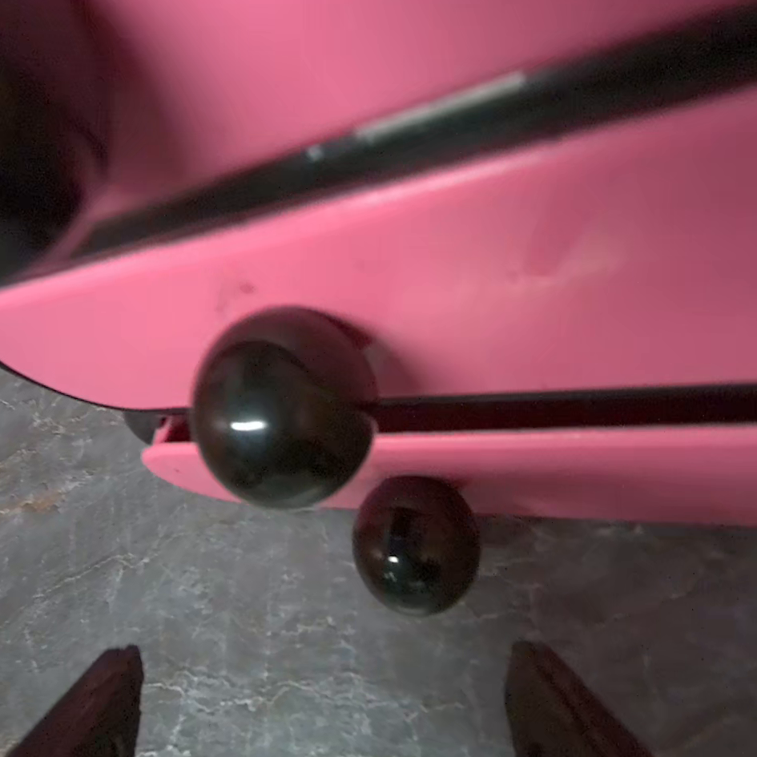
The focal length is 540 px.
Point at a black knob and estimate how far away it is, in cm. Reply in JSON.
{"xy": [414, 530], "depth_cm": 12.0}
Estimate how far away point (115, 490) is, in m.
0.245
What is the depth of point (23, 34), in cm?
4.2
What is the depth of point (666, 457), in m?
0.095
